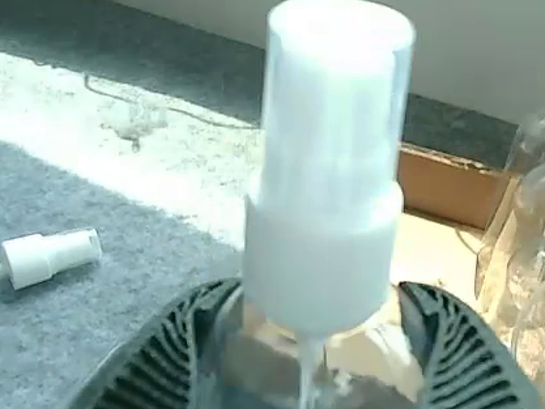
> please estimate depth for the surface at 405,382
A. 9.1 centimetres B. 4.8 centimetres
A
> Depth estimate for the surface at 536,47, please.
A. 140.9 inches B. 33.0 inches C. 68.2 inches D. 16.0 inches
D
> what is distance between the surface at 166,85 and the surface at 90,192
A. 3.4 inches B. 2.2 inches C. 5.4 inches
C
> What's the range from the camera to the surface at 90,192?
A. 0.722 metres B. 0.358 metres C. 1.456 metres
B
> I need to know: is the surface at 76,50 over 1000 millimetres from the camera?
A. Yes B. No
B
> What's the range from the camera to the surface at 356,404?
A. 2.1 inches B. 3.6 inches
B
